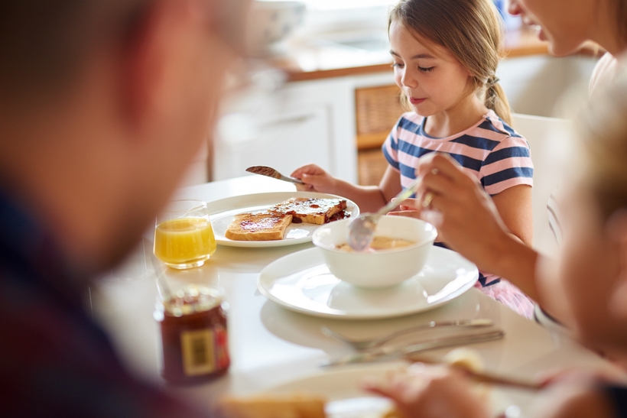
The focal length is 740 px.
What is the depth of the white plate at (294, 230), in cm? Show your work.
Edge pixels: (211, 224), (359, 212)
Actual span ≈ 32.8 cm
Span in the image = √((359 - 211)² + (224 - 212)²) = 148 px
Depth = focal length · actual span / span in the image = 740 · 32.8 / 148 = 164.0 cm
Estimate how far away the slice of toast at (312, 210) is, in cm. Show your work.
Edge pixels: (269, 208), (342, 210)
Actual span ≈ 15.7 cm
Span in the image = √((342 - 269)² + (210 - 208)²) = 73 px
Depth = focal length · actual span / span in the image = 740 · 15.7 / 73 = 159.2 cm
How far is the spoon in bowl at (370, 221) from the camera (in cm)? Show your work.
Edge pixels: (419, 178), (356, 251)
Actual span ≈ 16.4 cm
Span in the image = √((419 - 356)² + (251 - 178)²) = 96 px
Depth = focal length · actual span / span in the image = 740 · 16.4 / 96 = 126.4 cm
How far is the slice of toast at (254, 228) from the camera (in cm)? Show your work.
Edge pixels: (228, 226), (288, 225)
Actual span ≈ 11.9 cm
Span in the image = √((288 - 228)² + (226 - 225)²) = 60 px
Depth = focal length · actual span / span in the image = 740 · 11.9 / 60 = 146.8 cm
